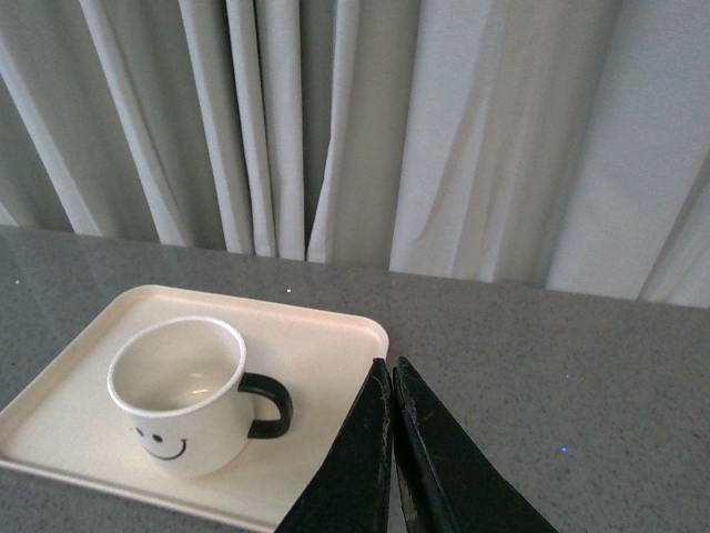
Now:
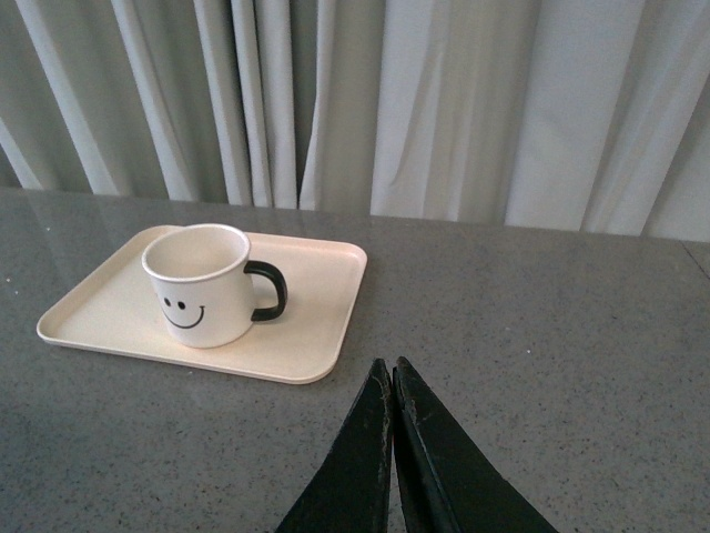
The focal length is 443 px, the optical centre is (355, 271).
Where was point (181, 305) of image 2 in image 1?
[157, 438]
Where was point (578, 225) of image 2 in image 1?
[636, 294]
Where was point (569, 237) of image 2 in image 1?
[625, 307]
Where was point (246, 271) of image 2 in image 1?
[241, 389]
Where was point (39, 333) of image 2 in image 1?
out of view
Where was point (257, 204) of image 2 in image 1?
[259, 253]
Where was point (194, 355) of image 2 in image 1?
[176, 486]
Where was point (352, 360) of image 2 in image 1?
hidden
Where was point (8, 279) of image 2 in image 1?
out of view
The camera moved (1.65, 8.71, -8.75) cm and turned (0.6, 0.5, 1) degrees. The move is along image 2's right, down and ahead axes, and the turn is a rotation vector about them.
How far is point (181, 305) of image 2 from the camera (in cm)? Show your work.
In image 1: (157, 438)
Lens distortion: small
Without the rotation = (157, 438) rotated by (-0.6, -0.5, -1) degrees = (155, 447)
Parallax in y = 447 − 305 = 142 px
Pixels from centre = 447 − 271 = 176 px
Depth = (focal length × move down − pixels from centre × move ahead) / parallax = (443 × 8.71 − 176 × (-8.75)) / 142 = (3858.53 − (-1540)) / 142 = 5398.53 / 142 = 38.0 cm
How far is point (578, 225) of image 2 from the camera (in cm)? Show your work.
In image 1: (636, 294)
Lens distortion: small
Without the rotation = (636, 294) rotated by (-0.6, -0.5, -1) degrees = (631, 294)
Parallax in y = 294 − 225 = 69 px
Pixels from centre = 294 − 271 = 23 px
Depth = (focal length × move down − pixels from centre × move ahead) / parallax = (443 × 8.71 − 23 × (-8.75)) / 69 = (3858.53 − (-201.25)) / 69 = 4059.78 / 69 = 58.8 cm
